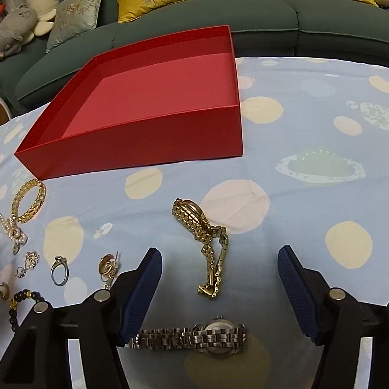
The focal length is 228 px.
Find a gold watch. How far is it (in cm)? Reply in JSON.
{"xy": [206, 241], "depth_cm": 14.1}
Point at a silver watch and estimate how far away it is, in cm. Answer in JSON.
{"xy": [195, 334], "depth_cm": 10.8}
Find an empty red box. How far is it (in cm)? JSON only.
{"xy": [143, 135], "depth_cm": 16.2}
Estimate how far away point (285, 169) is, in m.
0.171
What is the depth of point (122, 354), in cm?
10.6
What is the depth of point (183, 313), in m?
0.120
